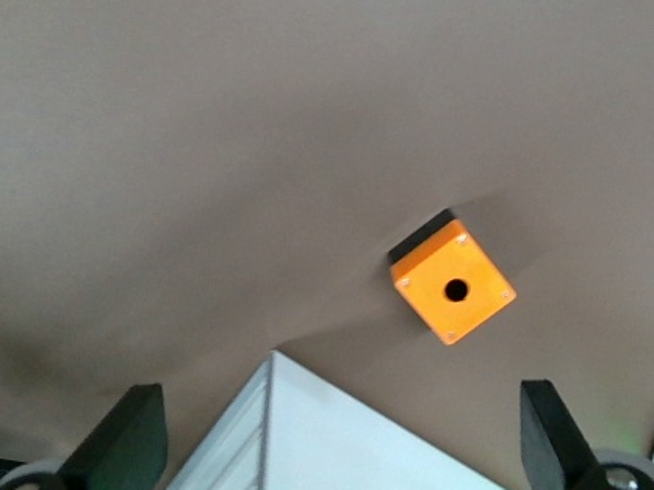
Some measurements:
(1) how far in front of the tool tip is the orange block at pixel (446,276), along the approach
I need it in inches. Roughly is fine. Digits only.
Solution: 13
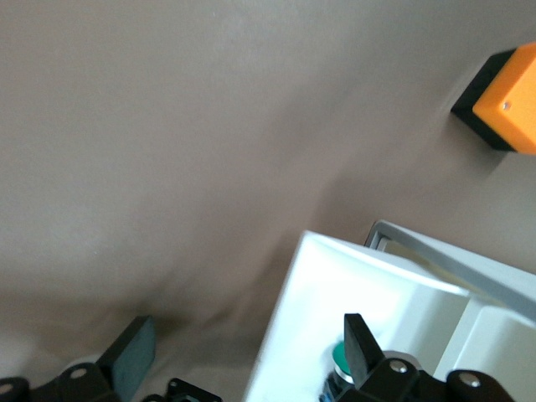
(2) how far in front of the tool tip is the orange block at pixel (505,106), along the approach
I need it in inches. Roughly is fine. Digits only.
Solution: 5
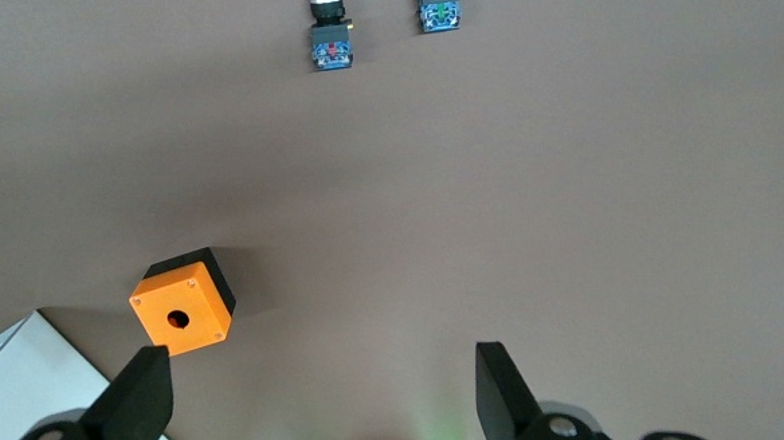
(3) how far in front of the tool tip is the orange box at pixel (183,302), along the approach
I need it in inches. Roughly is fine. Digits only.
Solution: 13
